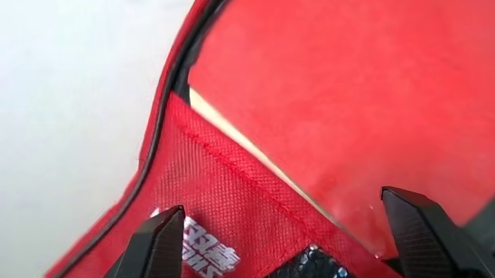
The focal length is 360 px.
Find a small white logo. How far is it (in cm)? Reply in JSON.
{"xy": [211, 259], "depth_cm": 15.4}
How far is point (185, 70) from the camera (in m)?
0.168
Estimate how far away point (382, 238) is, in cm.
15.6
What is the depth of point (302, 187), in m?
0.159
